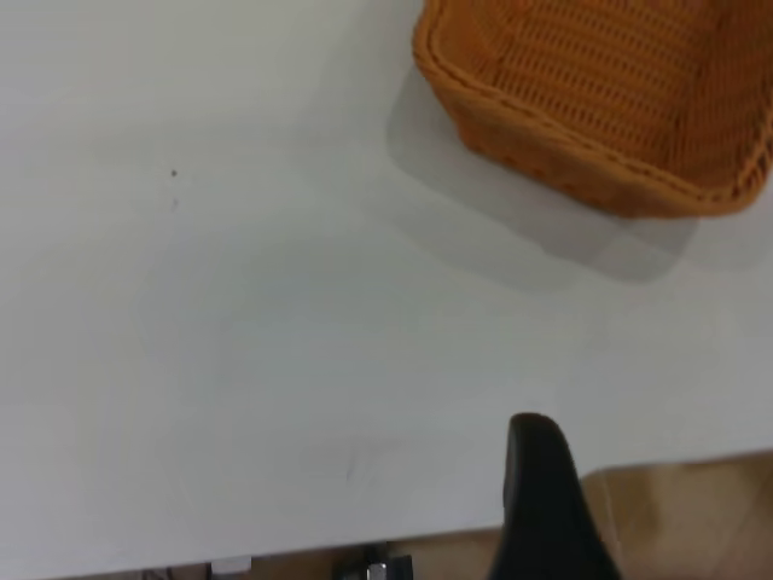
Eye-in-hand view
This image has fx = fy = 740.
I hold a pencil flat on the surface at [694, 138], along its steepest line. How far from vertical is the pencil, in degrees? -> Roughly 24 deg
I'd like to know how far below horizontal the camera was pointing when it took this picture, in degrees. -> Roughly 69 deg
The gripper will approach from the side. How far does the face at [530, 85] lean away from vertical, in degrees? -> Roughly 85 deg
